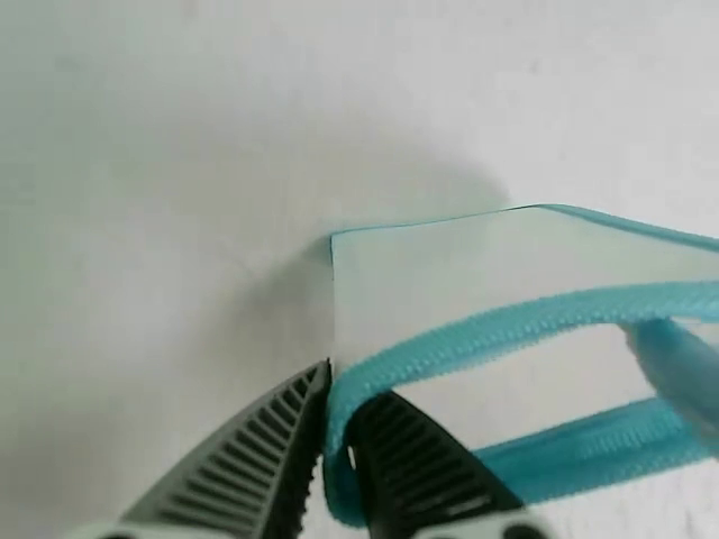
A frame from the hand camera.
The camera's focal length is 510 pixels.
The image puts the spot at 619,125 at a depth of 30.7 cm.
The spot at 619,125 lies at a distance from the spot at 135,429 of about 33.0 cm.
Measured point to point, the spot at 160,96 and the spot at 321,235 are 12.2 cm apart.
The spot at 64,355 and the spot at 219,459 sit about 22.4 cm from each other.
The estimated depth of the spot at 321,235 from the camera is 29.2 cm.
